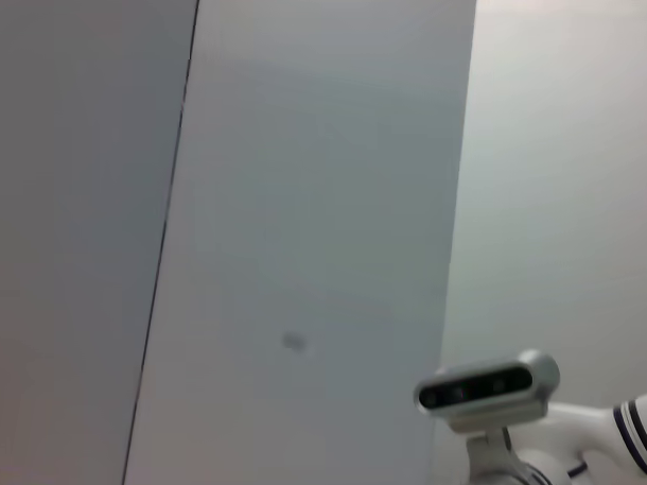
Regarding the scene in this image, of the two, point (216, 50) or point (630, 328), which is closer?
point (216, 50)

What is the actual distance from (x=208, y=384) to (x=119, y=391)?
114 mm

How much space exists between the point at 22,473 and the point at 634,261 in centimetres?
211.2

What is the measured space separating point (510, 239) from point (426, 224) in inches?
57.54

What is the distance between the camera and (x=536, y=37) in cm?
246.9

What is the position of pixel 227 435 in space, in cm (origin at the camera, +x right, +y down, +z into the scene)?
(-12.8, 25.8, 86.0)

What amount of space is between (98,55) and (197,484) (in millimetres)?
547

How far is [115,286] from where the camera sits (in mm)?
784

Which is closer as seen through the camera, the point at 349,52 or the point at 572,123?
the point at 349,52

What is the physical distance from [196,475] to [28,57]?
0.553 m

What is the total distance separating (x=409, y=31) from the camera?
931 mm

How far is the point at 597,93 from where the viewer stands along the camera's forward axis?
2.319 meters

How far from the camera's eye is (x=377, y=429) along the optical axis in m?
0.861

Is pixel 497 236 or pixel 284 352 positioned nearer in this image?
pixel 284 352

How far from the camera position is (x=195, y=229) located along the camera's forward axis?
2.934 feet

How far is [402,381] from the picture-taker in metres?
0.869

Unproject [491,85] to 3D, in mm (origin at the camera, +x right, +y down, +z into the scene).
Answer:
(599, -561, 2332)

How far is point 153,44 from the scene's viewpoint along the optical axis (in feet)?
2.684

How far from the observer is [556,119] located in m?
2.308

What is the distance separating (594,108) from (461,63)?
159.5 centimetres

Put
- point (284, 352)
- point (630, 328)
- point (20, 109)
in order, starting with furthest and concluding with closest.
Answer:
point (630, 328) > point (284, 352) > point (20, 109)

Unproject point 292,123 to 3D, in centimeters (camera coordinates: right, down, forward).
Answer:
(-4.4, -16.8, 91.4)

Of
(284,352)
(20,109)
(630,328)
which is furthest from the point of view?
(630,328)
